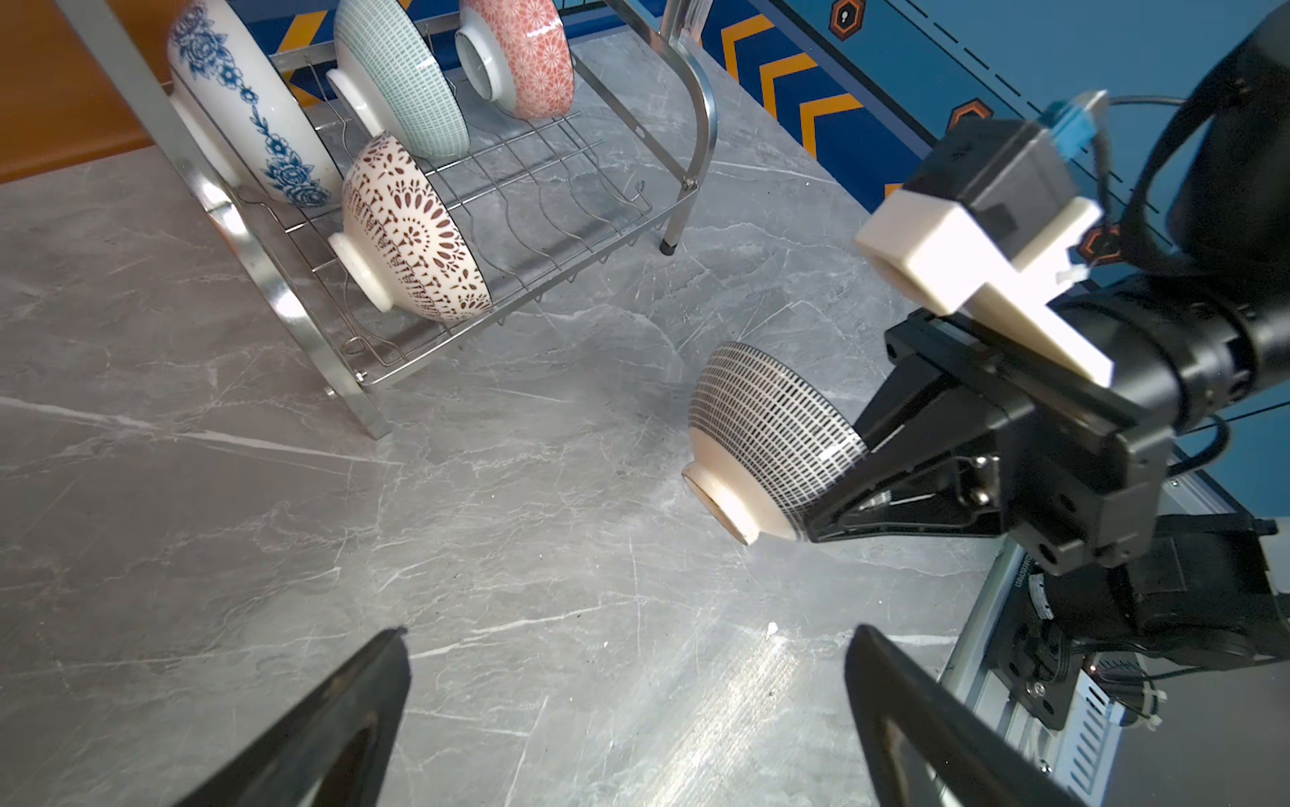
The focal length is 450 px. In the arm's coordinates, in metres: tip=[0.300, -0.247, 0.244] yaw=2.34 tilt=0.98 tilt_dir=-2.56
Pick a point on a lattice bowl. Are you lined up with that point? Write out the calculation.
Lattice bowl: at (772, 432)
Going straight down, the gripper lands at: (535, 651)
Error right in the picture ≈ 0.079 m
Error up in the picture ≈ 0.078 m
Picture right, in the arm's axes = (cos(yaw), sin(yaw)) = (cos(2.34), sin(2.34)) = (-0.696, 0.718)
Picture up, in the arm's axes = (-sin(yaw), cos(yaw)) = (-0.718, -0.696)
Move = error right · picture right + error up · picture up = 0.079 · (-0.696, 0.718) + 0.078 · (-0.718, -0.696) = (-0.111, 0.002) m
New position = tip + move = (0.300, -0.247) + (-0.111, 0.002) = (0.189, -0.245) m
Distance to move = √((-0.111)² + 0.002²) = 0.111 m
Lined up (within 0.02 m)? 0.111 ≥ 0.02, so no
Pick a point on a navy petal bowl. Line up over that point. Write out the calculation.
Navy petal bowl: at (250, 108)
Going straight down, the gripper lands at: (535, 651)
Error right in the picture ≈ -0.189 m
Error up in the picture ≈ 0.247 m
Picture right, in the arm's axes = (cos(yaw), sin(yaw)) = (cos(2.34), sin(2.34)) = (-0.696, 0.718)
Picture up, in the arm's axes = (-sin(yaw), cos(yaw)) = (-0.718, -0.696)
Move = error right · picture right + error up · picture up = -0.189 · (-0.696, 0.718) + 0.247 · (-0.718, -0.696) = (-0.046, -0.308) m
New position = tip + move = (0.300, -0.247) + (-0.046, -0.308) = (0.254, -0.555) m
Distance to move = √((-0.046)² + (-0.308)²) = 0.311 m
Already lined up (within 0.02 m)? 0.311 ≥ 0.02, so no
